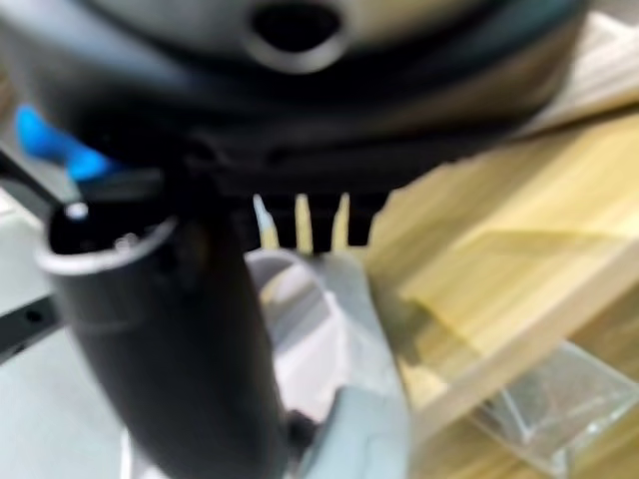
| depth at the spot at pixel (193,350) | 6.0 cm |
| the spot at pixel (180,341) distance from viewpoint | 5.8 cm |
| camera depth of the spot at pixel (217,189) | 6.4 cm |
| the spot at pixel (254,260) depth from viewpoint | 15.8 cm |
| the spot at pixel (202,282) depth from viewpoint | 5.8 cm |
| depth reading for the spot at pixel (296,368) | 17.0 cm |
